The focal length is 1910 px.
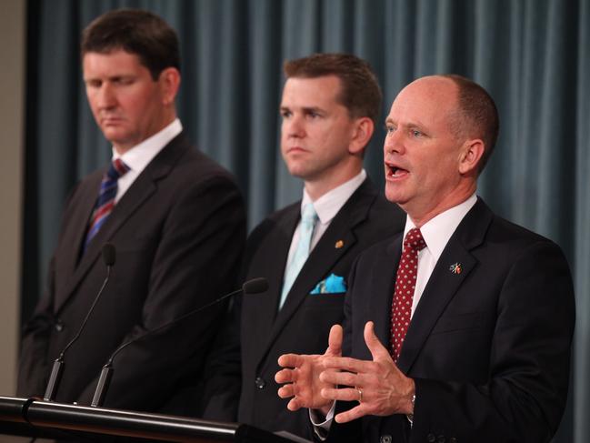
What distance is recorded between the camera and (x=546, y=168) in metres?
7.09

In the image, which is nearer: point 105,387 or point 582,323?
point 105,387

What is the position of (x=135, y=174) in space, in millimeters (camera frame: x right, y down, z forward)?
(-605, -180, 7270)

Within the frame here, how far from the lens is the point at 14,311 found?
10109 mm

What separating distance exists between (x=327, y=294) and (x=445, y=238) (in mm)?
952

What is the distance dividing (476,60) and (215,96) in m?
2.10

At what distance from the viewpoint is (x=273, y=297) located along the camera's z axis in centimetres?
634

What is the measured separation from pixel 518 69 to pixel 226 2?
2.29m

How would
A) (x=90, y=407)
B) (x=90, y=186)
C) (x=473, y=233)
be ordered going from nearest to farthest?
(x=90, y=407), (x=473, y=233), (x=90, y=186)

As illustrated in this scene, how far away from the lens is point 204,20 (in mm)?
9469

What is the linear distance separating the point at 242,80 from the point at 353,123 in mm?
2480

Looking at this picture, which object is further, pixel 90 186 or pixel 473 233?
pixel 90 186

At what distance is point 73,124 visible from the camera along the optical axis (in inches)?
404

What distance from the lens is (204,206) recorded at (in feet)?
22.1

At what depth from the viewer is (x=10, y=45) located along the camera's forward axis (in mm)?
10094

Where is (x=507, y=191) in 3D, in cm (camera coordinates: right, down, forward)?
(82, -12, 736)

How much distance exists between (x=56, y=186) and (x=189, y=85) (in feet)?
3.56

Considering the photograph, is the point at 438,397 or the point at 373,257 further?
the point at 373,257

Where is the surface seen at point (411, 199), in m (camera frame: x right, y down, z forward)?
(0.32, -0.06, 5.30)

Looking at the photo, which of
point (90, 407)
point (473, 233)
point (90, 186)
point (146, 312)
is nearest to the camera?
point (90, 407)

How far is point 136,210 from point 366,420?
6.96 ft

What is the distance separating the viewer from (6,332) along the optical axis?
10055mm

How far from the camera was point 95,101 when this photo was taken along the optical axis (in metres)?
7.31
